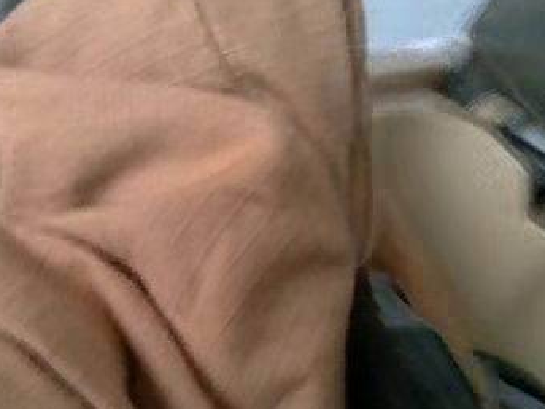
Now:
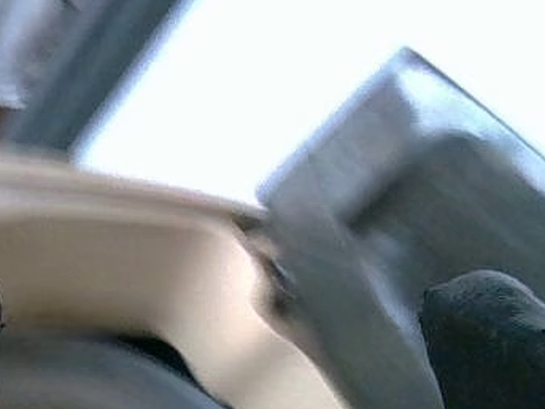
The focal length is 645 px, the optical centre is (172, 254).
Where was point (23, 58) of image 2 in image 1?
out of view
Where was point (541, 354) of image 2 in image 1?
on the gripper
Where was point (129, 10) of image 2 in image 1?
out of view
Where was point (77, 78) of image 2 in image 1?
out of view
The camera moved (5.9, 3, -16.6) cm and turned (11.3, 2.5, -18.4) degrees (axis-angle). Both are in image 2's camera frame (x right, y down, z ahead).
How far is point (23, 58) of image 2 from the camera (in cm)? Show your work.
Same point in image 1: out of view, so can't triangulate
Estimated depth ≈ 102.1 cm
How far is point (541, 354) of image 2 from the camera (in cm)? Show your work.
Same point in image 1: it moves with the camera, so can't triangulate
Estimated depth ≈ 7.3 cm
